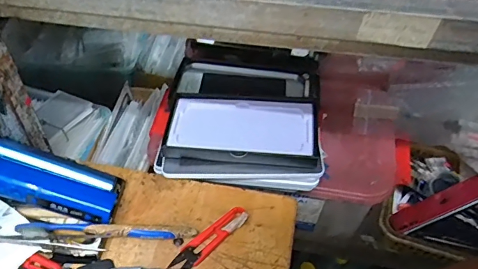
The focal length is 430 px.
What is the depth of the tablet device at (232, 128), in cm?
52.9
